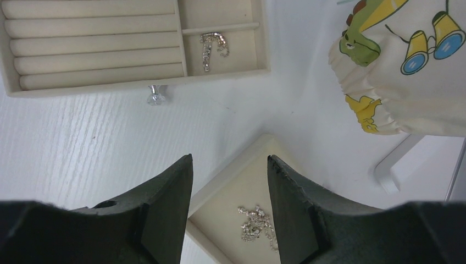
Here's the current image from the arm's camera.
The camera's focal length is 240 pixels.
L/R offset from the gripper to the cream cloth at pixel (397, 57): 9.1 centimetres right
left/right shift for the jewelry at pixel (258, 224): 3.2 centimetres right
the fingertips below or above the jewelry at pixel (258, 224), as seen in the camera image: above
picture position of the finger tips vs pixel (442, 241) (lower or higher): higher
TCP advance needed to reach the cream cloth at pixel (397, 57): 3.1 centimetres
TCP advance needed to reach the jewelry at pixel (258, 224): 1.1 centimetres
